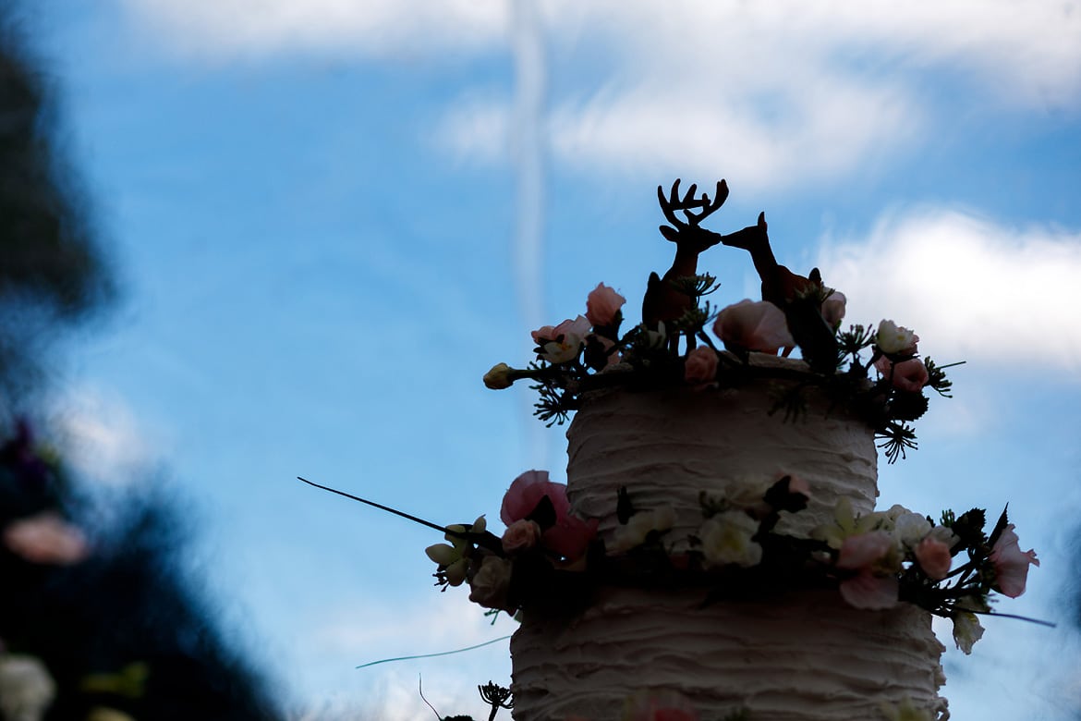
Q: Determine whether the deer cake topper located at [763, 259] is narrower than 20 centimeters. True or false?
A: true
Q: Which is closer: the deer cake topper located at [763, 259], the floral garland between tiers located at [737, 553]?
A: The floral garland between tiers is closer.
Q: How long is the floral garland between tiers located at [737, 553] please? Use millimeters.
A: My estimate is 281 millimeters.
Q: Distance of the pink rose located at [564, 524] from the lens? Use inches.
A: Its depth is about 31.1 inches.
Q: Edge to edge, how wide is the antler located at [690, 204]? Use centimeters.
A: Looks like 3.5 centimeters.
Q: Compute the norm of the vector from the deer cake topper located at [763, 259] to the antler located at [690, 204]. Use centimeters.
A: The distance is about 5.0 centimeters.
